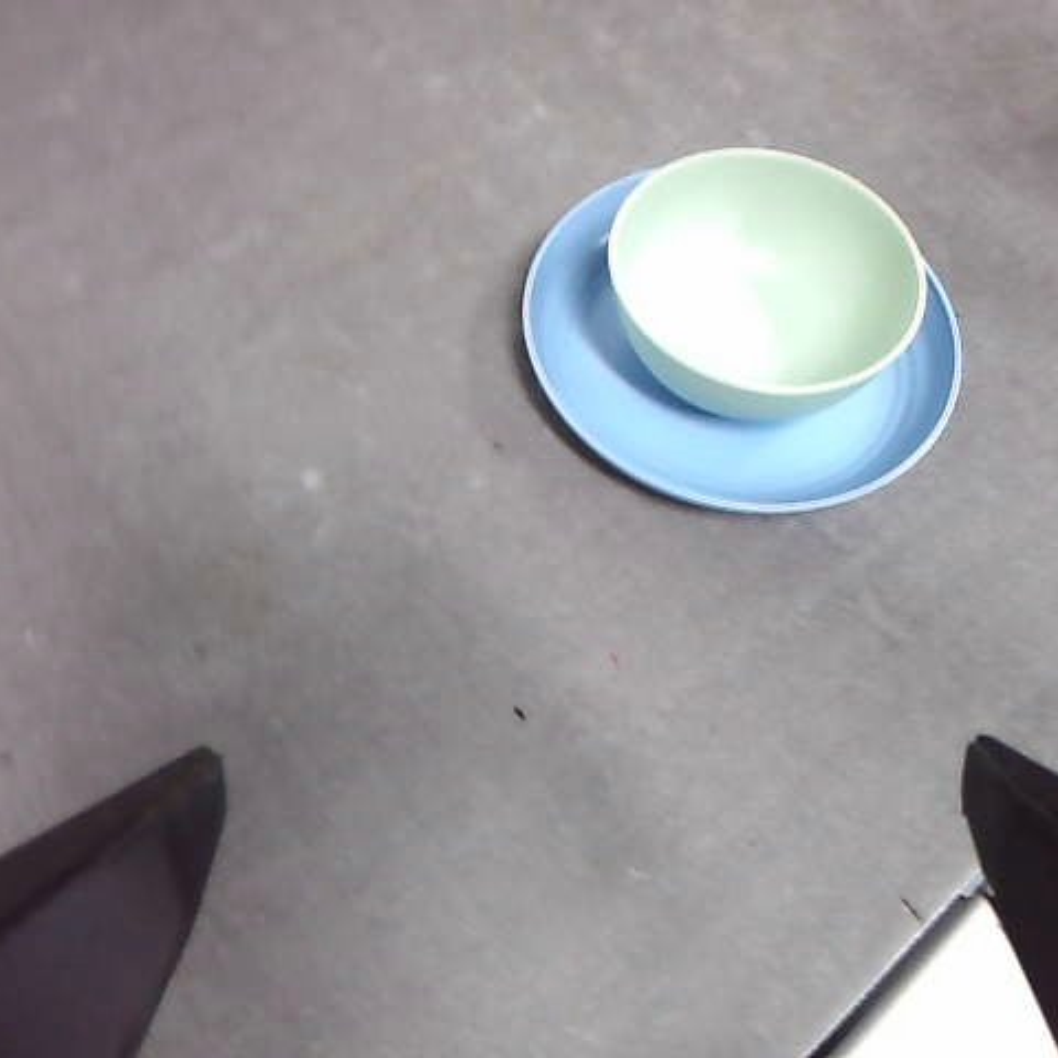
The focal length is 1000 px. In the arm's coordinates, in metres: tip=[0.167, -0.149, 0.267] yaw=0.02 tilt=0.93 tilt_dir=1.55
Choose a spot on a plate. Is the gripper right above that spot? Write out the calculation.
Plate: at (605, 386)
Going straight down, the gripper lands at: (562, 1023)
Error right in the image ≈ 0.015 m
Error up in the image ≈ 0.259 m
Image right, in the arm's axes = (cos(yaw), sin(yaw)) = (cos(0.02), sin(0.02)) = (1.000, 0.020)
Image up, in the arm's axes = (-sin(yaw), cos(yaw)) = (-0.020, 1.000)
Move = error right × image right + error up × image up = 0.015 × (1.000, 0.020) + 0.259 × (-0.020, 1.000) = (0.010, 0.259) m
Goal = tip + move = (0.167, -0.149) + (0.010, 0.259) = (0.177, 0.110) m
Length of the move = √(0.010² + 0.259²) = 0.259 m
Lined up (within 0.02 m)? 0.259 ≥ 0.02, so no
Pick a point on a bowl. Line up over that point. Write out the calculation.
Bowl: at (765, 276)
Going straight down, the gripper lands at: (562, 1023)
Error right in the image ≈ 0.095 m
Error up in the image ≈ 0.330 m
Image right, in the arm's axes = (cos(yaw), sin(yaw)) = (cos(0.02), sin(0.02)) = (1.000, 0.020)
Image up, in the arm's axes = (-sin(yaw), cos(yaw)) = (-0.020, 1.000)
Move = error right × image right + error up × image up = 0.095 × (1.000, 0.020) + 0.330 × (-0.020, 1.000) = (0.088, 0.332) m
Goal = tip + move = (0.167, -0.149) + (0.088, 0.332) = (0.255, 0.183) m
Length of the move = √(0.088² + 0.332²) = 0.343 m
Lined up to begin with (within 0.02 m)? 0.343 ≥ 0.02, so no
